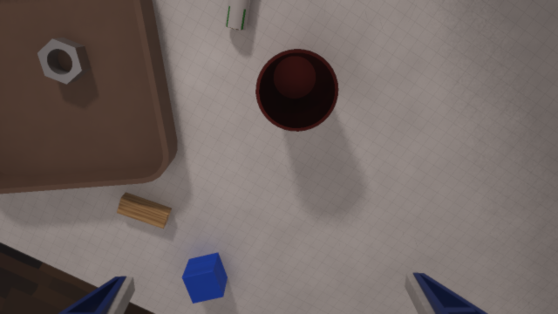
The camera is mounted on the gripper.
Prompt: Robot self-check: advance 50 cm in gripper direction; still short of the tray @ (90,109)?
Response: nope

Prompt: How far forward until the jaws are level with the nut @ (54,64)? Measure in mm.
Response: 314 mm in the pointing direction.

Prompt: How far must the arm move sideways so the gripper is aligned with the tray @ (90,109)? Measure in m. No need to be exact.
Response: Roughly 0.19 m to the left.

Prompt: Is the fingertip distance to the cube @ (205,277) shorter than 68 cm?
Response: yep

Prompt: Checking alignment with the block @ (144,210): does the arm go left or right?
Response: The answer is left.

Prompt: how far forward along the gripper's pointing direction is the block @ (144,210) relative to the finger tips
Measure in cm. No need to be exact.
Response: About 31 cm, forward only.

